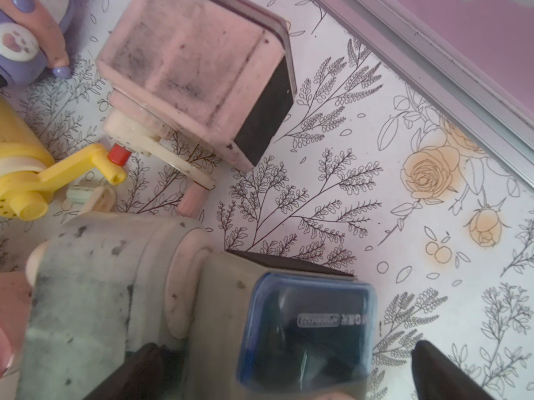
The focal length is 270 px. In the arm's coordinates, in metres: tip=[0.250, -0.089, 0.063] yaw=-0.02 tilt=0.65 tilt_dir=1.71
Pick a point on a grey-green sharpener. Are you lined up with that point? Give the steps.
Grey-green sharpener: at (95, 284)
Where the gripper would land, going straight down: (286, 361)
Error right in the picture ≈ -0.078 m
Error up in the picture ≈ 0.023 m
Picture right, in the arm's axes = (cos(yaw), sin(yaw)) = (cos(-0.02), sin(-0.02)) = (1.000, -0.020)
Picture up, in the arm's axes = (-sin(yaw), cos(yaw)) = (0.020, 1.000)
Move = error right × picture right + error up × picture up = -0.078 × (1.000, -0.020) + 0.023 × (0.020, 1.000) = (-0.078, 0.025) m
Target = tip + move = (0.250, -0.089) + (-0.078, 0.025) = (0.172, -0.064) m
Distance to move = √((-0.078)² + 0.025²) = 0.082 m
Lined up (within 0.02 m)? 0.082 ≥ 0.02, so no
